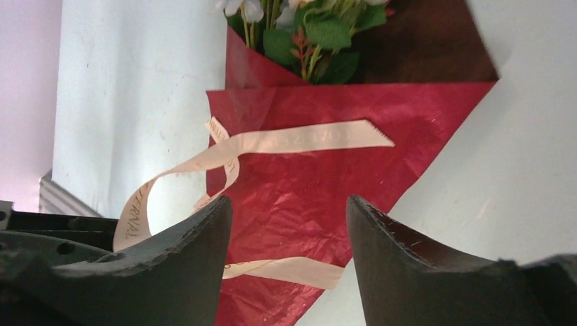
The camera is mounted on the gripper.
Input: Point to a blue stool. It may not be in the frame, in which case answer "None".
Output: None
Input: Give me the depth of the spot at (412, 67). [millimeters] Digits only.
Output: 292
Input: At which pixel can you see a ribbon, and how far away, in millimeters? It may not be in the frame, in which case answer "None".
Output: (298, 139), 308 mm
